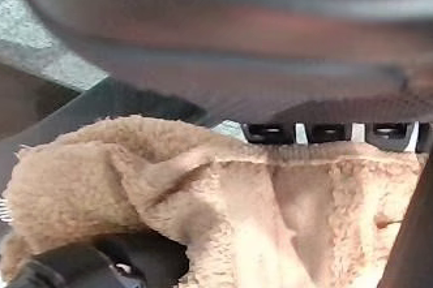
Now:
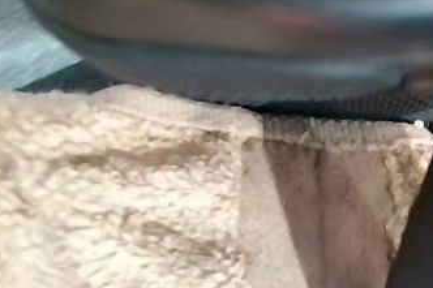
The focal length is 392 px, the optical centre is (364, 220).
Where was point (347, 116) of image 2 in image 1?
on the gripper
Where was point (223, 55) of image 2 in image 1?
on the gripper
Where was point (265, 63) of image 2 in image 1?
on the gripper
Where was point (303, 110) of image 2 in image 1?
on the gripper
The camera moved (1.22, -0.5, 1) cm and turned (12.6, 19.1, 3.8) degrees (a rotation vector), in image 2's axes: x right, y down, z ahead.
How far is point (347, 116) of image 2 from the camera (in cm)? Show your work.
In image 1: it moves with the camera, so can't triangulate
Depth: about 8.6 cm
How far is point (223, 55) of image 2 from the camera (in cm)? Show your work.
In image 1: it moves with the camera, so can't triangulate
Depth: about 5.9 cm
